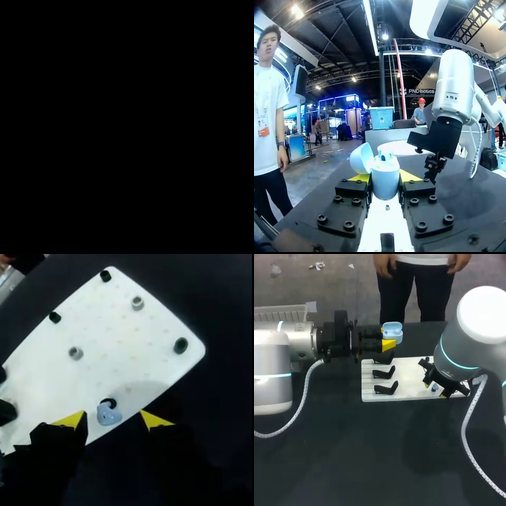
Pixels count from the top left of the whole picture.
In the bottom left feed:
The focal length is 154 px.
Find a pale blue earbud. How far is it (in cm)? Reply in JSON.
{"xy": [109, 417], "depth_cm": 10.0}
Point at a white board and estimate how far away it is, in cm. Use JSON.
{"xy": [113, 333], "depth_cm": 14.9}
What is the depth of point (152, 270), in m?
0.168
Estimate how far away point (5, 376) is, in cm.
17.7
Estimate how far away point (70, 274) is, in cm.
20.8
